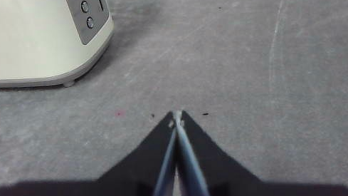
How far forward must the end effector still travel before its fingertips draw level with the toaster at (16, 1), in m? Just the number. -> 0.211
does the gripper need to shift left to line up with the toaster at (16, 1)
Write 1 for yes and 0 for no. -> 1
